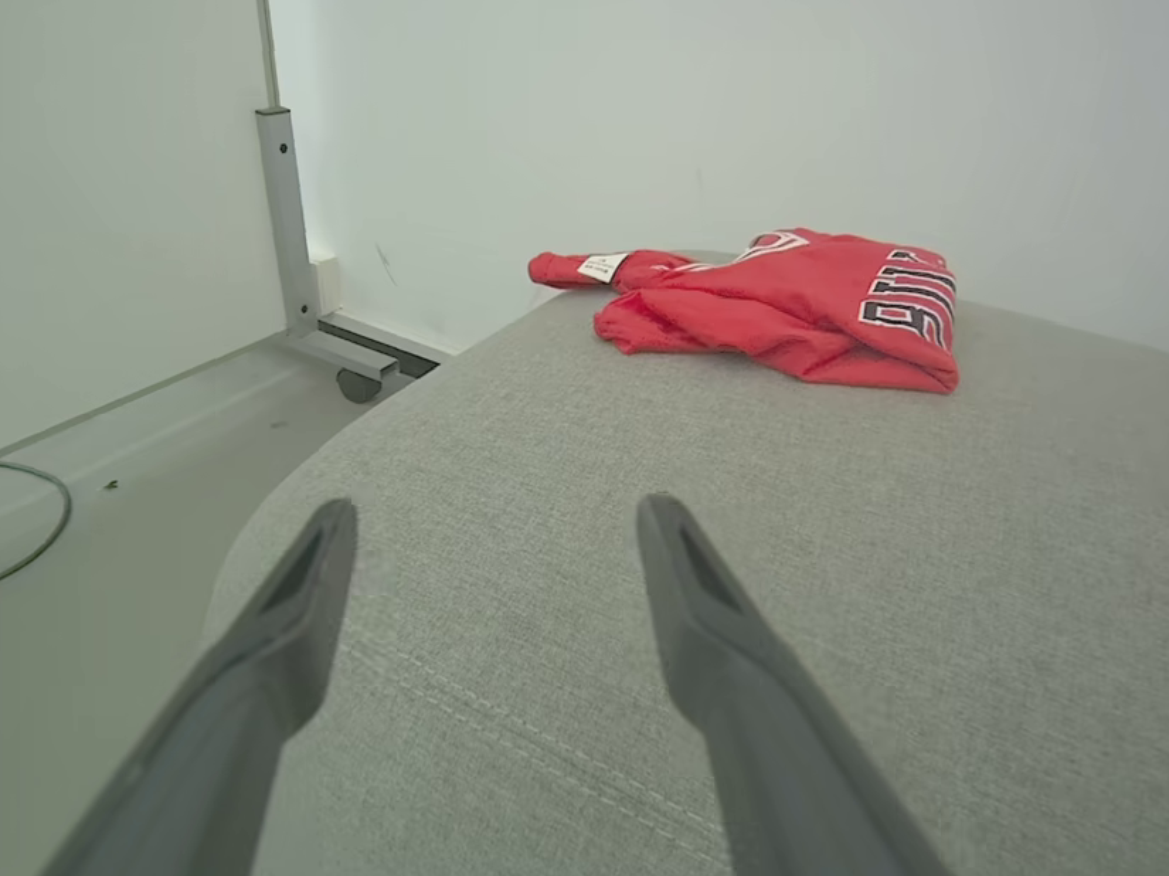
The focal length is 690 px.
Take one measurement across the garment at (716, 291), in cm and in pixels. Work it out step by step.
Actual size ≈ 28.4 cm
Edge pixels: (530, 264), (952, 326)
Apparent size = √((952 - 530)² + (326 - 264)²) = 427 px
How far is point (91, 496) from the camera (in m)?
0.872
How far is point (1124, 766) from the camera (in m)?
0.199
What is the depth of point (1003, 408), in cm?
33.4
